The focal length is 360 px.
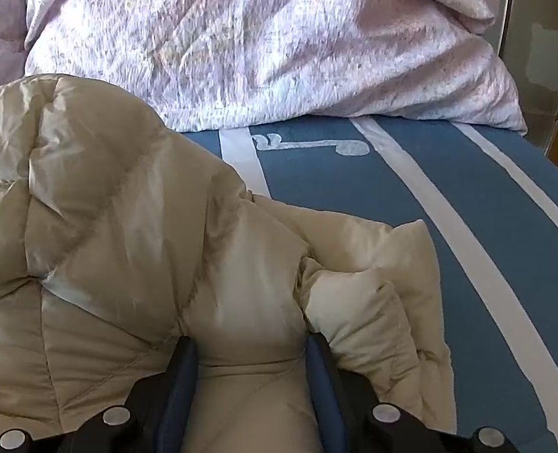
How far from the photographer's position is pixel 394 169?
0.919 feet

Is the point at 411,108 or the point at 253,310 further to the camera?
the point at 411,108

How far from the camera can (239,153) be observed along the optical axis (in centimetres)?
29.1

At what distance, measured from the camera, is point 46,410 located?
89 millimetres

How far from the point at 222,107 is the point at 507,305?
0.28m

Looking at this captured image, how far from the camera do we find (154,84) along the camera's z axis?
303 millimetres

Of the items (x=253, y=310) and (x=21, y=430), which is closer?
(x=21, y=430)

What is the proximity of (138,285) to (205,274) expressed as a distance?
2.2 centimetres

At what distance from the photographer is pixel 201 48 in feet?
0.95

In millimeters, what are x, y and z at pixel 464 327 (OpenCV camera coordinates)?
(99, 51, 167)

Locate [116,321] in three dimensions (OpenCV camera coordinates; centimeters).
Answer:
(-4.9, 2.8, 9.9)

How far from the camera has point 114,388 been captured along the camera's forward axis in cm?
9.9

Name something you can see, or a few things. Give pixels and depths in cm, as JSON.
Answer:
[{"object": "crumpled sleeve", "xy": [367, 299], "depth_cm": 9.6}, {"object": "jacket", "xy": [34, 229], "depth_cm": 9.2}]

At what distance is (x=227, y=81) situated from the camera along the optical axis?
30.8 centimetres

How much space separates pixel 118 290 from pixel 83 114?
0.06 meters

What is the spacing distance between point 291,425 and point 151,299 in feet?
0.18

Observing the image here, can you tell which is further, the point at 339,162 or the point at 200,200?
the point at 339,162

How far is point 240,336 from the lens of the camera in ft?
0.36
